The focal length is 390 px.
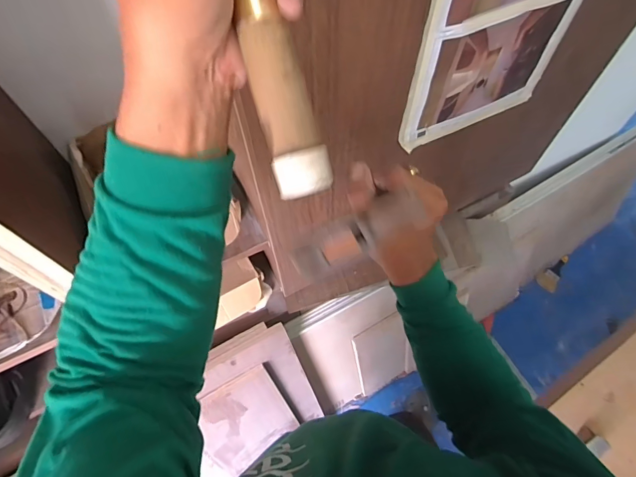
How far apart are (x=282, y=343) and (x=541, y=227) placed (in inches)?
51.72

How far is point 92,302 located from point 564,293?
6.624 feet

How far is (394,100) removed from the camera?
553mm

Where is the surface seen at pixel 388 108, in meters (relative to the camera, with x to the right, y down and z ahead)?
(0.103, -0.190, 0.562)

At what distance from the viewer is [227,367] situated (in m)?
0.949

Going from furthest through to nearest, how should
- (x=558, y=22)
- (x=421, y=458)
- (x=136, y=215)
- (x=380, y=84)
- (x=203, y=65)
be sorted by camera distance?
(x=558, y=22) → (x=380, y=84) → (x=421, y=458) → (x=136, y=215) → (x=203, y=65)

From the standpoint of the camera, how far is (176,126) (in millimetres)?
232

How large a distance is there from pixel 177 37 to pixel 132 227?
115 millimetres

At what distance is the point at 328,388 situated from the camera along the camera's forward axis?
1447mm

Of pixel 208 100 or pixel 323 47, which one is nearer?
pixel 208 100

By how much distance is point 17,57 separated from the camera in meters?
0.607

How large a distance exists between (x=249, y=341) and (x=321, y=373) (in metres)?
0.521

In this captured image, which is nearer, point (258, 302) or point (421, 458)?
point (421, 458)

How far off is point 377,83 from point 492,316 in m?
1.432

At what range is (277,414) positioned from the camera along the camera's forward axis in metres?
1.177

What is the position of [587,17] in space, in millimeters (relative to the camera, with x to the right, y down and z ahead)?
(547, -449, 746)

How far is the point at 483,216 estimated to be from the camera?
1231 millimetres

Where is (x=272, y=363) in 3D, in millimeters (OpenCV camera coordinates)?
(-115, 323, 1022)

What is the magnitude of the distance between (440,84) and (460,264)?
2.109 ft

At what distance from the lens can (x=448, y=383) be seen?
0.438 m

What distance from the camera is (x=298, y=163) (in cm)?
23.5

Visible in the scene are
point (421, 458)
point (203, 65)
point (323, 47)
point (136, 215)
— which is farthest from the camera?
point (323, 47)

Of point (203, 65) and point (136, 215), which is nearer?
point (203, 65)
